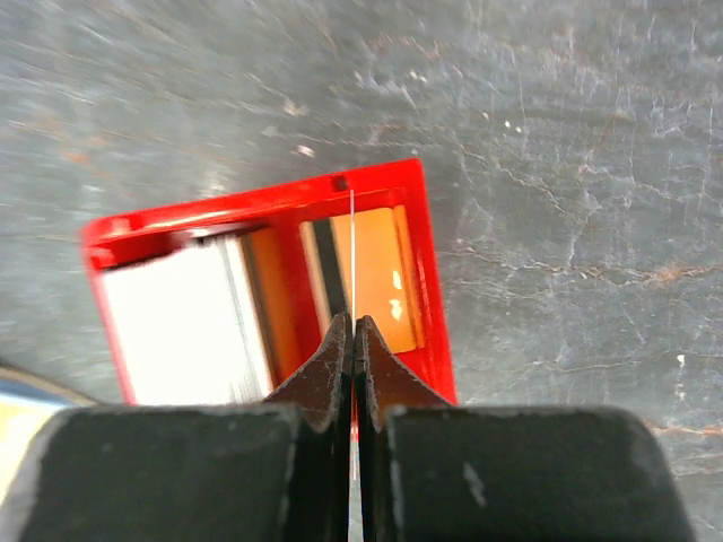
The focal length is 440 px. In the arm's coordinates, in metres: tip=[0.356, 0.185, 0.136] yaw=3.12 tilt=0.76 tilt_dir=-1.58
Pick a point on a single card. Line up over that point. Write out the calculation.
Single card: at (351, 254)
Where the gripper would land: (356, 280)
Offset right in the image ~ -0.002 m
Offset up in the image ~ 0.015 m
Image right, in the arm's axes = (cos(yaw), sin(yaw)) = (cos(3.12), sin(3.12)) = (-1.000, 0.022)
Image up, in the arm's axes = (-sin(yaw), cos(yaw)) = (-0.022, -1.000)
Move = offset right * image right + offset up * image up = -0.002 * (-1.000, 0.022) + 0.015 * (-0.022, -1.000) = (0.002, -0.015) m
New position = tip + move = (0.356, 0.185) + (0.002, -0.015) = (0.358, 0.170) m
Distance to move = sqrt(0.002**2 + (-0.015)**2) = 0.015 m
Lined up to begin with (within 0.02 m)? 0.015 < 0.02, so yes
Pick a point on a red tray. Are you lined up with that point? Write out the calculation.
Red tray: at (259, 203)
Where the gripper would land: (356, 280)
Offset right in the image ~ -0.039 m
Offset up in the image ~ 0.041 m
Image right, in the arm's axes = (cos(yaw), sin(yaw)) = (cos(3.12), sin(3.12)) = (-1.000, 0.022)
Image up, in the arm's axes = (-sin(yaw), cos(yaw)) = (-0.022, -1.000)
Move = offset right * image right + offset up * image up = -0.039 * (-1.000, 0.022) + 0.041 * (-0.022, -1.000) = (0.038, -0.042) m
New position = tip + move = (0.356, 0.185) + (0.038, -0.042) = (0.394, 0.143) m
Distance to move = sqrt(0.038**2 + (-0.042)**2) = 0.057 m
Lined up (within 0.02 m)? 0.057 >= 0.02, so no
